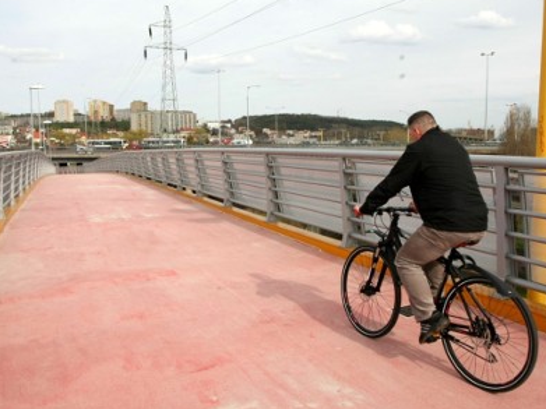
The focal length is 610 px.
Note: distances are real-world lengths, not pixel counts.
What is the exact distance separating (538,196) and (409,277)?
1.60 metres

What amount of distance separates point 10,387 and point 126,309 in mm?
1569

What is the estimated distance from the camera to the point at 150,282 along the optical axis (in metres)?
6.12

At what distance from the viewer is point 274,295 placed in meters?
5.64

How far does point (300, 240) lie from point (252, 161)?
2.98 meters

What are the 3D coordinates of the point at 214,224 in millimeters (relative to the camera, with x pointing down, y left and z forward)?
(324, 967, 10163)

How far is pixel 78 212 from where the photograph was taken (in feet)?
38.5

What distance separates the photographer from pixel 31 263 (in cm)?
710

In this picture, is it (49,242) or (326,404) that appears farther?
(49,242)

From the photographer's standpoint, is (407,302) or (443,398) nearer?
(443,398)

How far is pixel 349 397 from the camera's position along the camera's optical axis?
139 inches

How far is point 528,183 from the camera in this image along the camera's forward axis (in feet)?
16.1

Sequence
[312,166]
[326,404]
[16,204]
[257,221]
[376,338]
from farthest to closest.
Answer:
[16,204], [257,221], [312,166], [376,338], [326,404]

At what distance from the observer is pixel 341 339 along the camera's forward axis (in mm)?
4483

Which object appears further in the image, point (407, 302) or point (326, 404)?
point (407, 302)

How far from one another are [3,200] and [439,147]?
32.3 feet

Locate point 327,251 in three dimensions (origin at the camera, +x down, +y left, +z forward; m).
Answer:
(0.59, -0.68, 7.60)

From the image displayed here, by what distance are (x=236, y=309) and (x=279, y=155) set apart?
168 inches

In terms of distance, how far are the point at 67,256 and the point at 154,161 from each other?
13.8 metres

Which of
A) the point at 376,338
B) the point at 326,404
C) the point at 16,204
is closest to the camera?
the point at 326,404

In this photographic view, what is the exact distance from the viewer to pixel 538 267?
16.6 feet

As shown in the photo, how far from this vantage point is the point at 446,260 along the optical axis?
3975 millimetres

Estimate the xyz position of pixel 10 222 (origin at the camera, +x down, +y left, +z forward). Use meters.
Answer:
(0.31, 4.44, 10.48)
